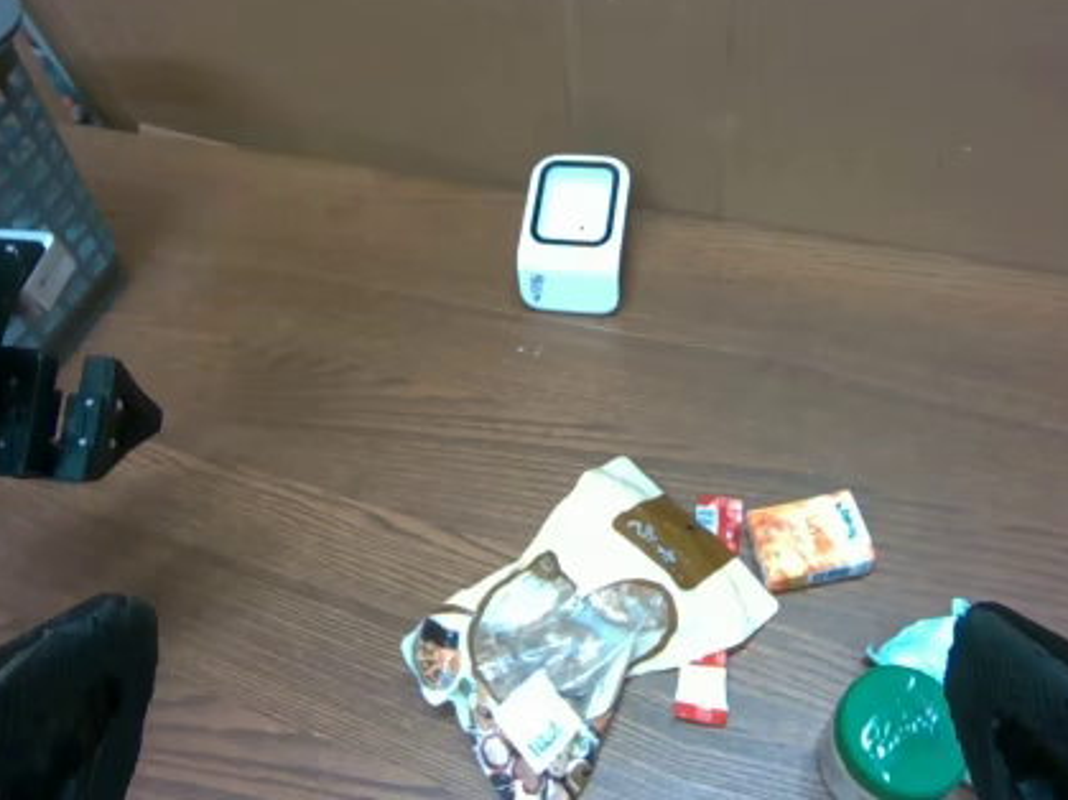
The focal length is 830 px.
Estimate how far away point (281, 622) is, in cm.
59.5
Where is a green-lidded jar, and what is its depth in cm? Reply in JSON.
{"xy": [901, 737], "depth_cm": 42.4}
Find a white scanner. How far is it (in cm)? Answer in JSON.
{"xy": [574, 238], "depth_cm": 71.4}
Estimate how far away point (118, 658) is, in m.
0.089
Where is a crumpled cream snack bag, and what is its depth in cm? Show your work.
Location: (590, 622)
Edge pixels: (470, 736), (700, 523)
Apparent size = √((700 - 470)² + (736 - 523)²) = 313 px
True size ≈ 20.6 cm
Distance = focal length · true size / apparent size = 830 · 20.6 / 313 = 54.6 cm
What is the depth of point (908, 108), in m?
0.646
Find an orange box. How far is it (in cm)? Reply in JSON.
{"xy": [804, 538], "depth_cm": 55.8}
